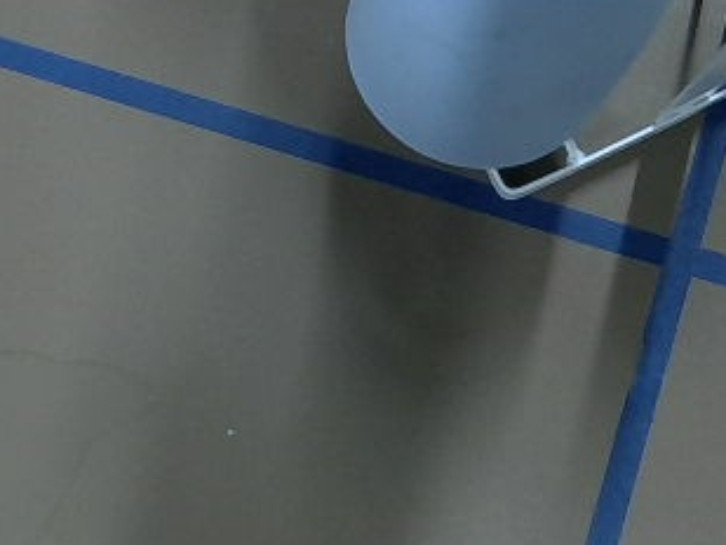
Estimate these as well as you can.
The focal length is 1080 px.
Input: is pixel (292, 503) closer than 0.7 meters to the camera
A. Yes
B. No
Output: A
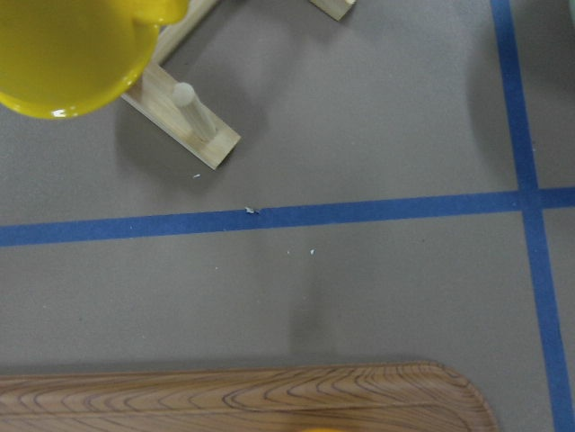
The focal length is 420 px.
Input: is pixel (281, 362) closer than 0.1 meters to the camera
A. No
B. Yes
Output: A
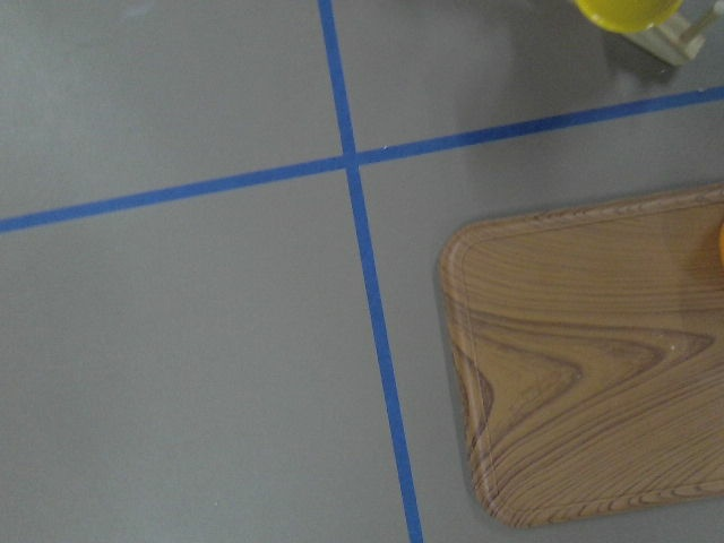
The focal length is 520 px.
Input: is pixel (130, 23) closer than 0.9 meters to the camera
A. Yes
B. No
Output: A
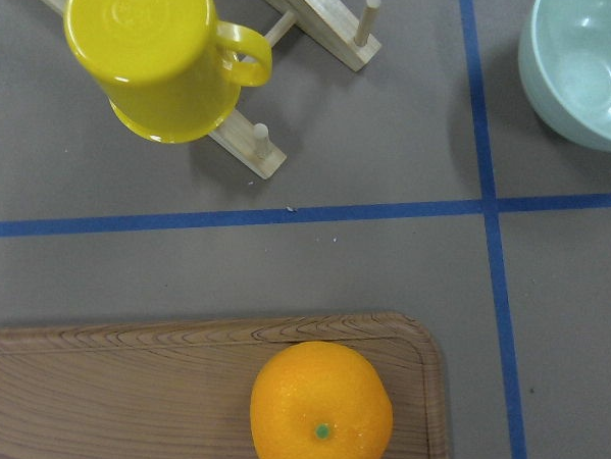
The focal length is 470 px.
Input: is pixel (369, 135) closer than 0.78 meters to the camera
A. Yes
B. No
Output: A
